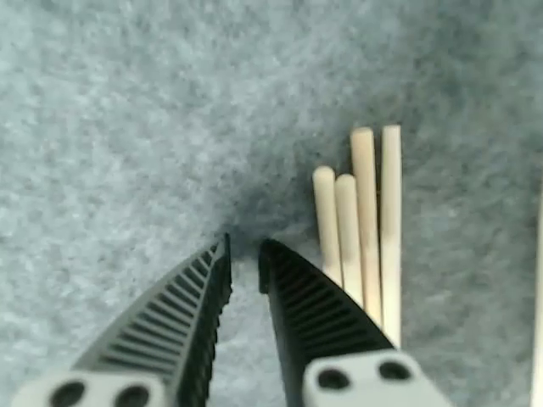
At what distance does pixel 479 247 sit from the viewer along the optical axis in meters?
0.12

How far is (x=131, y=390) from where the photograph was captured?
0.229 ft

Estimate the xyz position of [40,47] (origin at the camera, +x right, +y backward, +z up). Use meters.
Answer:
(-0.053, -0.089, 0.036)

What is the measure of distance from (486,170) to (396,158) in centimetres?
2.8

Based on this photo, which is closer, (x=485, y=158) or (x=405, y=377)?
(x=405, y=377)

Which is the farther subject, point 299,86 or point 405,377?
point 299,86

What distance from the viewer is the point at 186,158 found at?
0.10 metres

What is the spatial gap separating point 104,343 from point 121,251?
3.9 centimetres

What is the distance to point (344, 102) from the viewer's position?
0.322 feet

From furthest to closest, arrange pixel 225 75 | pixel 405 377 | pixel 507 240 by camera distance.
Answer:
pixel 507 240 > pixel 225 75 > pixel 405 377

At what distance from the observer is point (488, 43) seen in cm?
9.3

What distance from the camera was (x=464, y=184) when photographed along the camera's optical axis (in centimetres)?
11.1

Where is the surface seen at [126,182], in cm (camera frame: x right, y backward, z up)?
(-4.0, -10.6, 0.6)

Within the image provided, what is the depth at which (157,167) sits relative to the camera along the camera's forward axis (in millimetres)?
104

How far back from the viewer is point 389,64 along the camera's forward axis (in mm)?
95

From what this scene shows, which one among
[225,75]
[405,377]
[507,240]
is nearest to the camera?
[405,377]

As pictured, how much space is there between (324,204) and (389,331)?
5.6 cm

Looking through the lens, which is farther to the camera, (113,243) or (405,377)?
(113,243)

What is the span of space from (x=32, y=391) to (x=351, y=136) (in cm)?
8.8

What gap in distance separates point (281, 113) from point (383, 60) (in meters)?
0.03

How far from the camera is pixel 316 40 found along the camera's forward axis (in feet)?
0.30

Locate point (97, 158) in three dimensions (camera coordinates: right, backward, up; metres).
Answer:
(-0.046, -0.102, 0.012)

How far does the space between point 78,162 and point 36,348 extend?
0.07m
